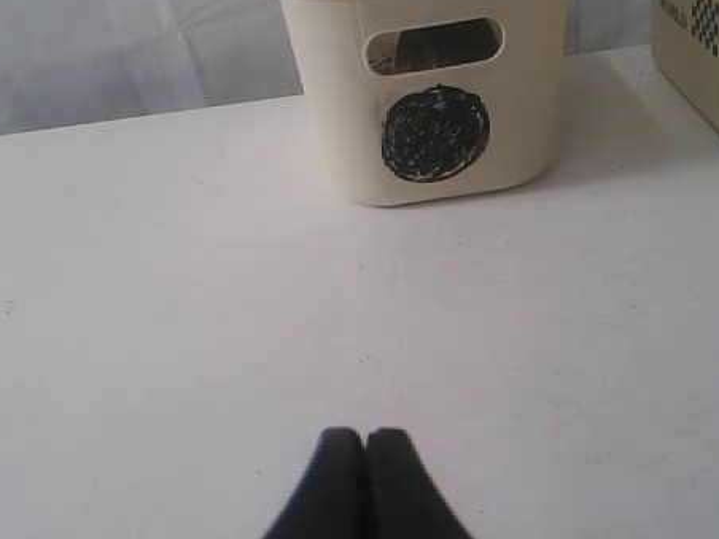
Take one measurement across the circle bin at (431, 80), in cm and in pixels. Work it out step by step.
Physical span: about 15.8 cm
Edge pixels: (299, 67), (562, 67)
Apparent span = 562 - 299 = 263 px
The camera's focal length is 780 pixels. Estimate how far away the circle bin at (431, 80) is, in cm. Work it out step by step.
Depth = focal length * physical span / apparent span = 780 * 15.8 / 263 = 46.9 cm
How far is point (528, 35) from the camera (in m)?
0.442
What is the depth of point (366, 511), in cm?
9.1
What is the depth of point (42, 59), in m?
0.760
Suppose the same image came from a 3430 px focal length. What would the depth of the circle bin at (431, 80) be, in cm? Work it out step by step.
Depth = focal length * physical span / apparent span = 3430 * 15.8 / 263 = 206.1 cm
